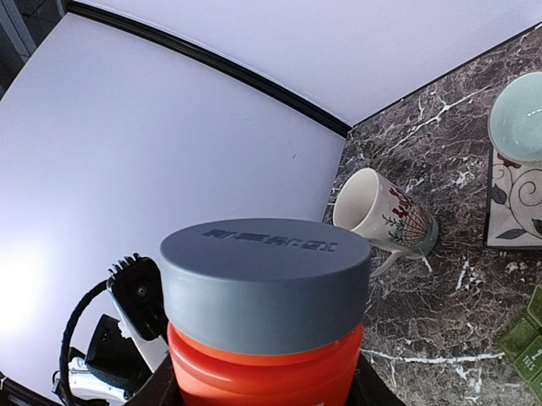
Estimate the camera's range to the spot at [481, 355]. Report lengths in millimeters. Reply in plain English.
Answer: Approximately 222 millimeters.
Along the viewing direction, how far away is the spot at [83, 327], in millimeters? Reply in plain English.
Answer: 547 millimeters or so.
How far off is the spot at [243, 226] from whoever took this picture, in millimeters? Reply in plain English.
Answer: The depth is 91 millimeters.
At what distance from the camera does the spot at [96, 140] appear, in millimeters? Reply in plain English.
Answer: 610 millimeters.
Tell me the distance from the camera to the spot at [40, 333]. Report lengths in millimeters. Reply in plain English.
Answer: 498 millimeters or so.
